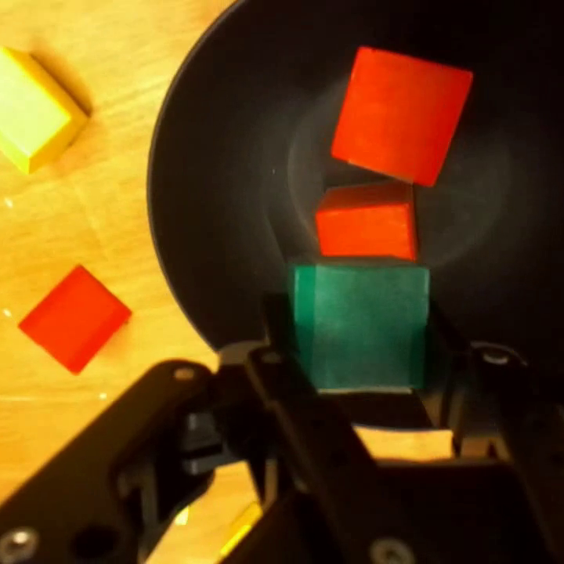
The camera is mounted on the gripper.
Dragging both straight at the camera, does the small yellow block at (19, 106) reach it before the green block at (360, 298)?
=> No
If the green block at (360, 298) were moved to exactly where the small red block at (363, 212) is, would it look smaller in the photo?
=> Yes
Is the small red block at (363, 212)'s center x pixel coordinate less than the small yellow block at (19, 106)'s?
=> No
Would 'it's to the right of the small yellow block at (19, 106)' be a correct hint for locating the small red block at (363, 212) in this photo?
=> Yes
